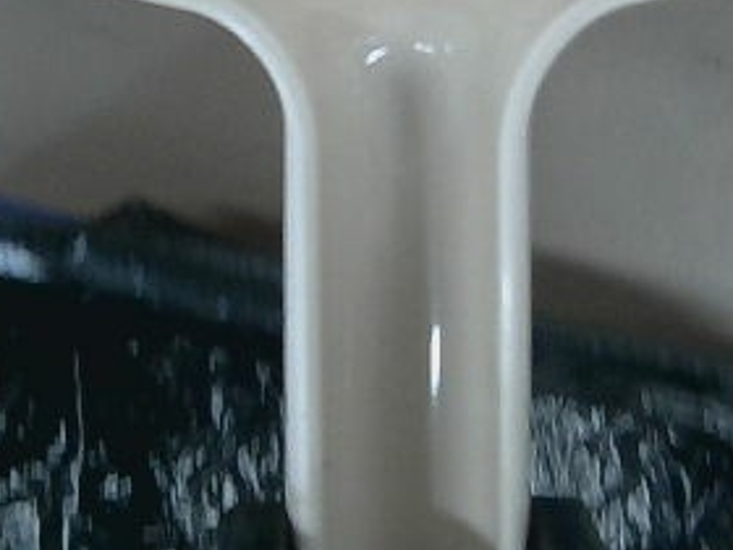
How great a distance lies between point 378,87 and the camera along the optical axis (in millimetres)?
153

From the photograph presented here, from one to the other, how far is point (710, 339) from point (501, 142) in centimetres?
22.6

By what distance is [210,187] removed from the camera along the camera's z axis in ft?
1.129

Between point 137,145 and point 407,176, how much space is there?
8.03 inches

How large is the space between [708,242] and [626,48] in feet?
0.196

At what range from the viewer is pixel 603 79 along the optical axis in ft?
1.135

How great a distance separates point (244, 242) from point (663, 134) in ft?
0.400

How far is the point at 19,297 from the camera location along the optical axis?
30.0 centimetres

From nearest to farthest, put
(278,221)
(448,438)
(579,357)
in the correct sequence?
1. (448,438)
2. (579,357)
3. (278,221)

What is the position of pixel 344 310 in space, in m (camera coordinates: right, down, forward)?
(-0.003, 0.004, 0.149)

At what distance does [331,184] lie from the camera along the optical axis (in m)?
0.150

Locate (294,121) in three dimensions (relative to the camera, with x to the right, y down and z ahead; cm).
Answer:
(-0.9, -1.9, 15.0)

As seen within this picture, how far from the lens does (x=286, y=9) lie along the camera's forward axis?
0.151 metres

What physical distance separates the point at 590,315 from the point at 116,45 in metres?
0.154

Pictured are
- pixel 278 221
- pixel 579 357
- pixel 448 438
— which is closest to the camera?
pixel 448 438

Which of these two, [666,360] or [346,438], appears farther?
[666,360]

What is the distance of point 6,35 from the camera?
1.105ft

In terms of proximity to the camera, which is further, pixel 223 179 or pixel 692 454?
pixel 223 179

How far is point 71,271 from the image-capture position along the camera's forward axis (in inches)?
11.75

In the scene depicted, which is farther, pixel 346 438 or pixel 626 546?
pixel 626 546

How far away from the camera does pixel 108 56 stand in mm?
339

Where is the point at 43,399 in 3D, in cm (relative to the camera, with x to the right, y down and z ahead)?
(-8.2, 3.1, 30.6)

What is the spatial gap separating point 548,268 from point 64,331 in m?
0.138
